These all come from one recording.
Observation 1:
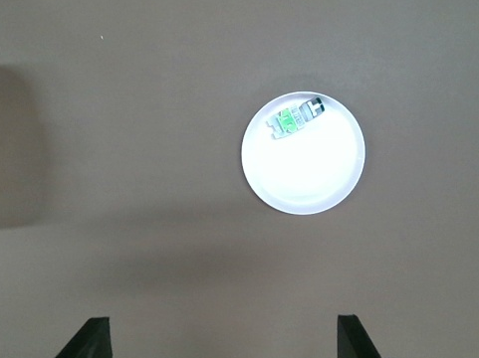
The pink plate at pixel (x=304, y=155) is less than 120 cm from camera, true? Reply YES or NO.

YES.

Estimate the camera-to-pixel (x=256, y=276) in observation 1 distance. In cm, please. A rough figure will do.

Depth: 62 cm.

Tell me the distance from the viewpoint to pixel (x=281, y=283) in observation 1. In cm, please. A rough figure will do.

About 62 cm from the camera.

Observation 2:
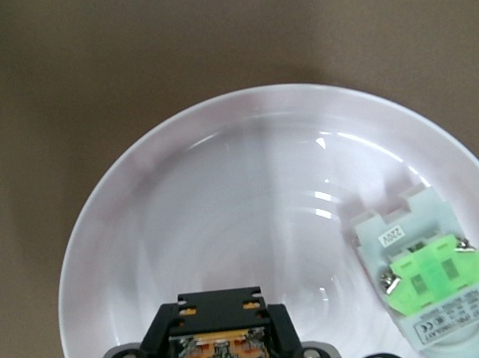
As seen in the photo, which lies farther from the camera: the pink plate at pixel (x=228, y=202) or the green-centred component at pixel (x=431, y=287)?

It's the pink plate.

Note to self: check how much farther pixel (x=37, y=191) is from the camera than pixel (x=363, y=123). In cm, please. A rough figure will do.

About 2 cm further away.

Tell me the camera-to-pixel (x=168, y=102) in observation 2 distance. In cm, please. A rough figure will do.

Looks like 16 cm.

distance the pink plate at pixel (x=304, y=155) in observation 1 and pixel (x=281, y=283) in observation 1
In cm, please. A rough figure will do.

Straight line: 21 cm.

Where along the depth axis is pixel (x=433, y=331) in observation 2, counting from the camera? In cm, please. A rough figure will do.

It's about 13 cm away.

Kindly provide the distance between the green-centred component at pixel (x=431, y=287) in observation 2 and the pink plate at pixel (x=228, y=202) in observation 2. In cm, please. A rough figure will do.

Roughly 8 cm.

